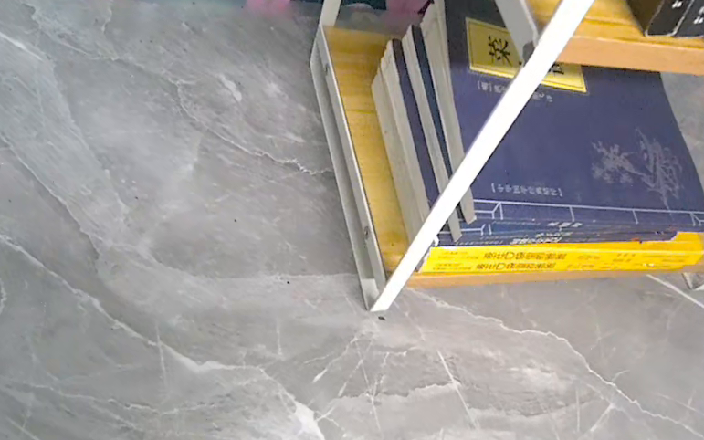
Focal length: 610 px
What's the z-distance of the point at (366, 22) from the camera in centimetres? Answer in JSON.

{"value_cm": 56.7}

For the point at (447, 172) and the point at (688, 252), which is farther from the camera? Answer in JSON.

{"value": "point at (688, 252)"}

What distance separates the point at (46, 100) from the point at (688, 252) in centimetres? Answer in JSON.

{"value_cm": 43.5}

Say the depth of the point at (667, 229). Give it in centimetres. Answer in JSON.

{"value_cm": 39.3}

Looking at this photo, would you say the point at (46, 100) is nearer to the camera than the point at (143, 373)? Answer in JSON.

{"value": false}

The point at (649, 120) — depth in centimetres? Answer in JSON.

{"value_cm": 42.3}

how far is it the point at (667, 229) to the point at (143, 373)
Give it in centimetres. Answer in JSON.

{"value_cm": 32.8}

